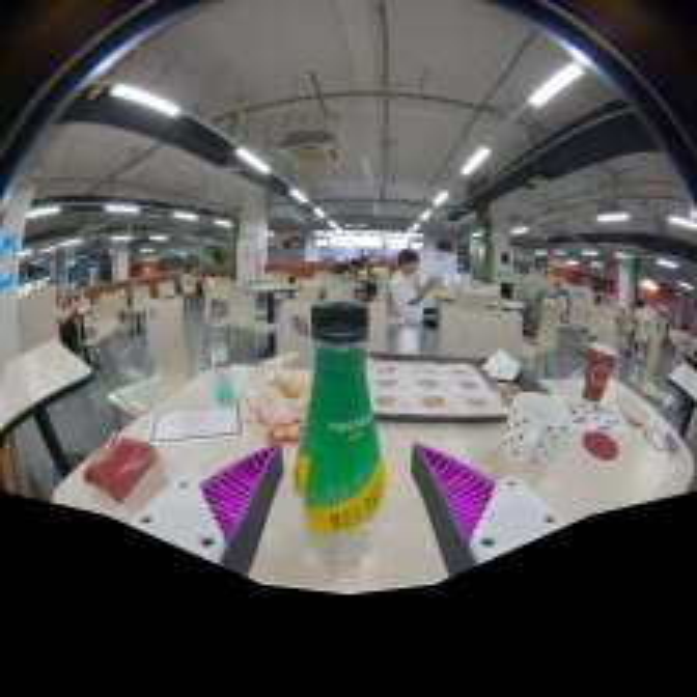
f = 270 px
Prompt: Which is further off, the spot at pixel (474, 322) or the spot at pixel (300, 434)?
Response: spot at pixel (474, 322)

Prompt: Depth reading at the spot at pixel (328, 210) in centimetres?
Response: 700.7

Prompt: In this picture, how far from the camera is the spot at pixel (490, 300) in centimetres?
Response: 168.6

Prompt: Give me the range from the camera to the spot at pixel (359, 452). Report lengths in centimetres.
Response: 13.9

Prompt: Tell me the distance between the camera and the spot at pixel (549, 446). Report lengths in centimetres.
Response: 25.0

Prompt: Tell me the distance between the camera and the spot at pixel (241, 200). Report lengths in centimetres.
Response: 588.4

